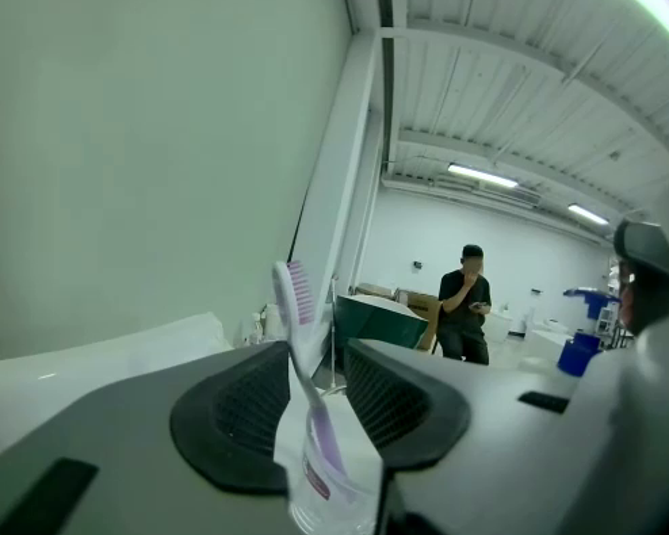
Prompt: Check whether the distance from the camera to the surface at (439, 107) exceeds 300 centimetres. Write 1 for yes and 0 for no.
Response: 0

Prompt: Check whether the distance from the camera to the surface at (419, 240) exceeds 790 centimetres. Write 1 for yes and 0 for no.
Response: 0

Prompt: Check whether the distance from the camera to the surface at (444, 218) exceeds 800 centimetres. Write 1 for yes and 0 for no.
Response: 0

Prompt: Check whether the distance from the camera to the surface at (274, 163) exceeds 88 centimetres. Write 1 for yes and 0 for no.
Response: 0

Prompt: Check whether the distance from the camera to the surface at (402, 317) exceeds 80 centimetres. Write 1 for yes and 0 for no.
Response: 1

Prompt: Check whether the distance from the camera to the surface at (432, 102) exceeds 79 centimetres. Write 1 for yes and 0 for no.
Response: 1

